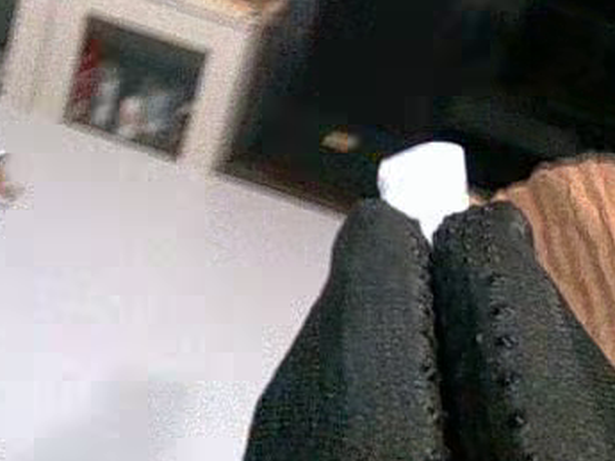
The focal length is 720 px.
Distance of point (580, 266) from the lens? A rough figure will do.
Measured from the camera, point (580, 266) is 131 millimeters away.
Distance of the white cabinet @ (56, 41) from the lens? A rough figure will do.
The white cabinet @ (56, 41) has a depth from the camera of 1268 millimeters.
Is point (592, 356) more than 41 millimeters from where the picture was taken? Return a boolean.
true
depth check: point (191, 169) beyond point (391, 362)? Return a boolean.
true
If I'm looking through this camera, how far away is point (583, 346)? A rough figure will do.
Point (583, 346) is at a depth of 66 millimeters.
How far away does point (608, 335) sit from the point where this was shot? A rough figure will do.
The depth of point (608, 335) is 124 millimeters.
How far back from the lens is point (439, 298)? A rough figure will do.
Point (439, 298) lies at roughly 81 millimeters from the camera.
